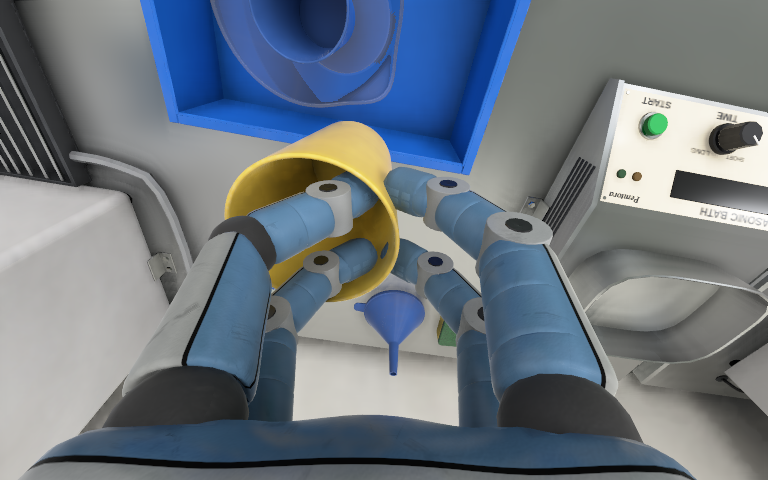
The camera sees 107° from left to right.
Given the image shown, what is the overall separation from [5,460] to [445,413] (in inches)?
22.96

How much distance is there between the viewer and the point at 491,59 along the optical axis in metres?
0.250

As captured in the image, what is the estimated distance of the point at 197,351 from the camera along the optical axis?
4.6cm

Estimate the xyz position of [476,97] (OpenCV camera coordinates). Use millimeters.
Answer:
(89, -138, 275)

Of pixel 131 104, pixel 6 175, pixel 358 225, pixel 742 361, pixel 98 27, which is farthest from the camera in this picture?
pixel 742 361

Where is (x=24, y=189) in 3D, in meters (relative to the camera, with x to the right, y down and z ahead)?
(-0.469, -0.066, 0.372)

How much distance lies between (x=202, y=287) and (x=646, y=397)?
0.929m

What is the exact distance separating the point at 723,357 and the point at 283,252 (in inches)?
35.53

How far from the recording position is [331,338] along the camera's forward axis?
23.54 inches

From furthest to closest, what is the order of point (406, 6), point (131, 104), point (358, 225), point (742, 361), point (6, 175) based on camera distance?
point (742, 361) → point (6, 175) → point (131, 104) → point (406, 6) → point (358, 225)

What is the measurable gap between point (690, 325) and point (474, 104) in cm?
43.1

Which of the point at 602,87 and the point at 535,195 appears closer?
the point at 602,87

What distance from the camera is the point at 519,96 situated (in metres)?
0.330

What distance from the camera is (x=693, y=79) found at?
314 millimetres

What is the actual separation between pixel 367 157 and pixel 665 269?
0.367 metres

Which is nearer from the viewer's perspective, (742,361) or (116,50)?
(116,50)

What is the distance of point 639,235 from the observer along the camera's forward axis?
330 mm

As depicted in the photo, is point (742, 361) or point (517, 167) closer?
point (517, 167)

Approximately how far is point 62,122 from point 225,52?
247 millimetres

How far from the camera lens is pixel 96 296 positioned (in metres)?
0.384

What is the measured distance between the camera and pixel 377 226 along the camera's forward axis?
0.170 meters

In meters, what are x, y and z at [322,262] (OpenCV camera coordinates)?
(-0.027, 0.010, 0.125)

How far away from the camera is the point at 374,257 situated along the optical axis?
139mm
